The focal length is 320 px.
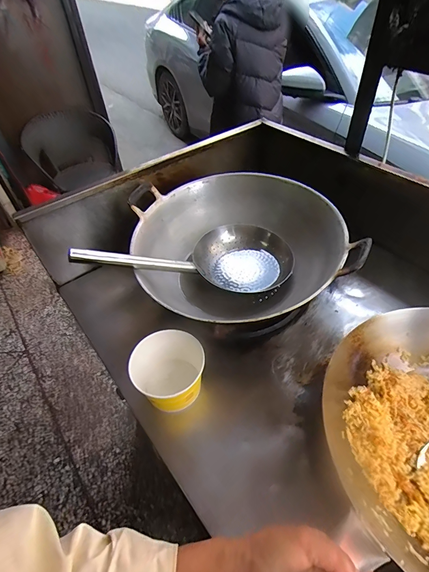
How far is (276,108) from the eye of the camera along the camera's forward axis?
146.1 cm

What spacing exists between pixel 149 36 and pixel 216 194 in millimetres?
2310

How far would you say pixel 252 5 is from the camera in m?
1.122

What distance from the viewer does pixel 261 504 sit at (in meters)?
0.445

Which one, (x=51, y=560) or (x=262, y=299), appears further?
(x=262, y=299)

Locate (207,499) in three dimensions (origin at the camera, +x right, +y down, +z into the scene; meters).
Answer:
(-0.009, 0.291, 0.443)

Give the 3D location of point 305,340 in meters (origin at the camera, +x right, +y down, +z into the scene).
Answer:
(0.168, 0.100, 0.596)

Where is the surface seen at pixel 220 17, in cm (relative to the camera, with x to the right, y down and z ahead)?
(2.1, -96.1, 116.4)

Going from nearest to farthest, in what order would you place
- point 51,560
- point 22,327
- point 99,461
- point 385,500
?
point 51,560
point 385,500
point 99,461
point 22,327

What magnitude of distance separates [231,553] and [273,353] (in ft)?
1.088

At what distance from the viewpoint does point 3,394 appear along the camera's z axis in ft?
4.144

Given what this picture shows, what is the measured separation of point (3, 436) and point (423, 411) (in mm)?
1305

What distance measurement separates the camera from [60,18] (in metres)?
1.391

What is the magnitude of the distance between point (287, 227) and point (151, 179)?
301 mm

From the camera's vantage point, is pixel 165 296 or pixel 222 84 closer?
pixel 165 296

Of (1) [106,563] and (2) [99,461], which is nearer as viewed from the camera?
(1) [106,563]

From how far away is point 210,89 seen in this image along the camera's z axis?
1.409 meters

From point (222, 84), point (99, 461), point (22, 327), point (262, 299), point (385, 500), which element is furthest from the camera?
point (22, 327)

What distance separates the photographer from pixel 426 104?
5.746ft

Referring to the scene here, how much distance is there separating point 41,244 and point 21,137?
50.03 inches

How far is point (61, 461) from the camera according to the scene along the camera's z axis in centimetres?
112.8

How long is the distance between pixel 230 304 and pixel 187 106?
2.346m

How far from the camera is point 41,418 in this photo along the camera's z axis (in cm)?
122.1
